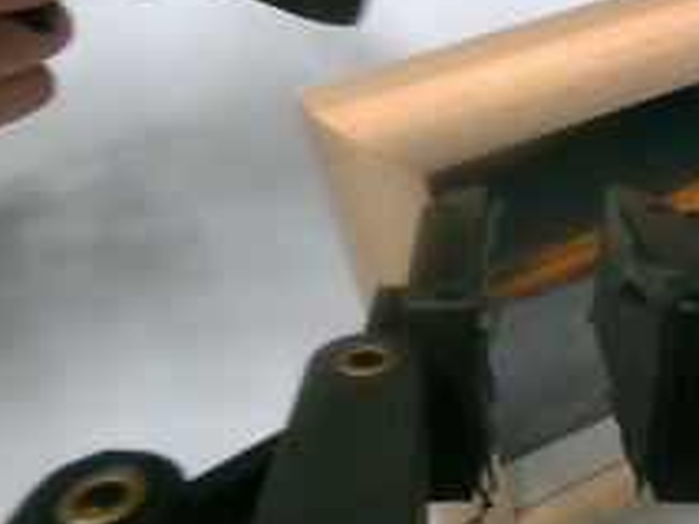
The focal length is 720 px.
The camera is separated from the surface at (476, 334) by 7.5 cm.
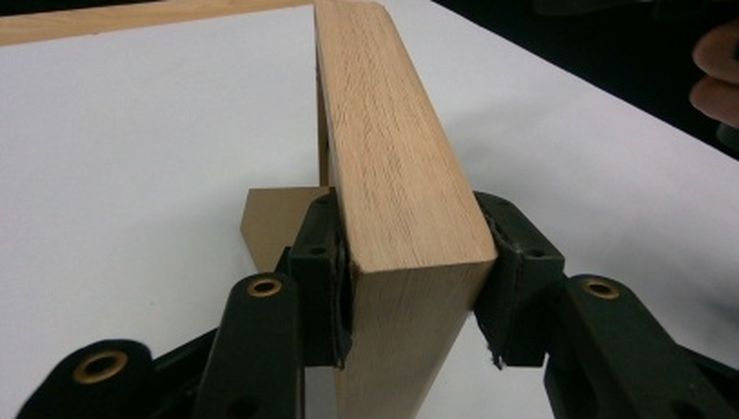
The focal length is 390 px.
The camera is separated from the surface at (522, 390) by 18.1 cm.
